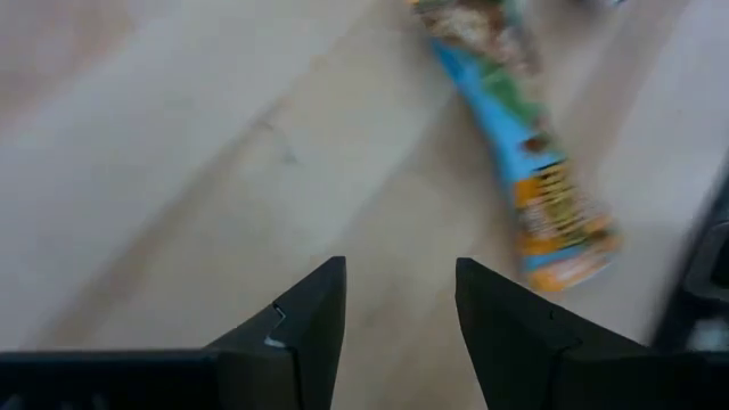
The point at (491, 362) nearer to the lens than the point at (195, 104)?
Yes
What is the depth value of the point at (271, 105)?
About 4.9 in
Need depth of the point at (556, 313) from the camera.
About 2.8 in
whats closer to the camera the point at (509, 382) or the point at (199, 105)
The point at (509, 382)
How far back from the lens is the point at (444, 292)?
About 5.4 in
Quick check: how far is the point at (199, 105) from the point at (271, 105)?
About 0.9 in
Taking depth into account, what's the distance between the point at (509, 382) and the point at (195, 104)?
About 4.5 in
